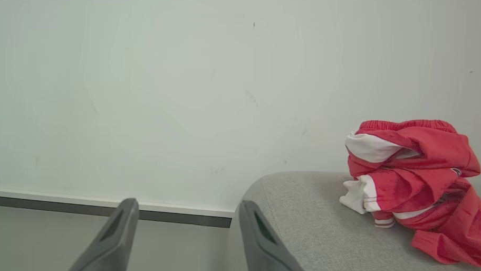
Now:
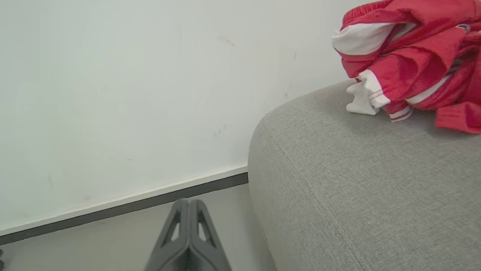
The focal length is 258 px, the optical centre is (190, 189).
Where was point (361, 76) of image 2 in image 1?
[362, 179]
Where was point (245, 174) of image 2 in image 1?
[228, 219]
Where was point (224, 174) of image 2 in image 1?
[208, 212]
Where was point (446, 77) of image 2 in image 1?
[431, 206]
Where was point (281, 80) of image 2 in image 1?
[286, 149]
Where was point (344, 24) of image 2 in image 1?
[360, 130]
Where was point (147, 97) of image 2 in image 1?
[163, 118]
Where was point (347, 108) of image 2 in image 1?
[340, 199]
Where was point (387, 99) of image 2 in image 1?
[378, 207]
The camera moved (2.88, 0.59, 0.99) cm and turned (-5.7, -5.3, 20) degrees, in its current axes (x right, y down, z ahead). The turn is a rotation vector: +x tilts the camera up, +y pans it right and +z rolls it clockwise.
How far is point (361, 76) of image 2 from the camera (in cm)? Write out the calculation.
Match in image 1: (362, 179)
Lens distortion: too large to triangulate
Depth: about 28.1 cm
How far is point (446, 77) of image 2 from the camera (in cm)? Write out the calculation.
Match in image 1: (431, 206)
Lens distortion: too large to triangulate
Depth: about 23.4 cm
